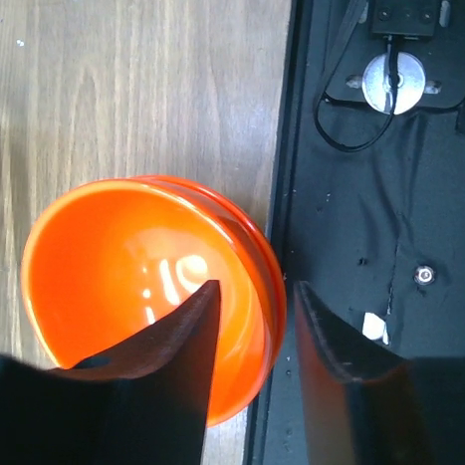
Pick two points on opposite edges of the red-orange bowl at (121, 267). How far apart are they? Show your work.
Actual size ≈ 11.3 cm
Edge pixels: (29, 234), (283, 337)
Size in pixels = sqrt((283 - 29)^2 + (337 - 234)^2) = 274 px
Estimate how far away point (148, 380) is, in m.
0.067
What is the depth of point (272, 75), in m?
0.205
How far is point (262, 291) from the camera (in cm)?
14.6
